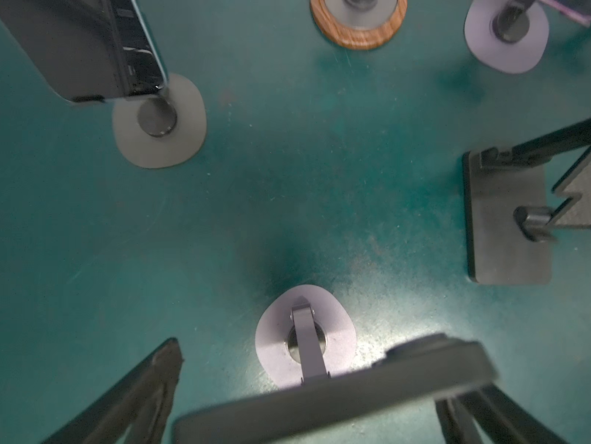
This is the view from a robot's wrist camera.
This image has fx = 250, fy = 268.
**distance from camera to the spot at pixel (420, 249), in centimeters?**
22.3

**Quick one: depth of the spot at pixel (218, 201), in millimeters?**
225

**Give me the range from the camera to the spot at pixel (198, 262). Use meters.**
0.221

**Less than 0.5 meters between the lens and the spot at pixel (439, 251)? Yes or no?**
yes

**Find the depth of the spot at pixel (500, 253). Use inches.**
8.5

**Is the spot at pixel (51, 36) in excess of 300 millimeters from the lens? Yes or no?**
no

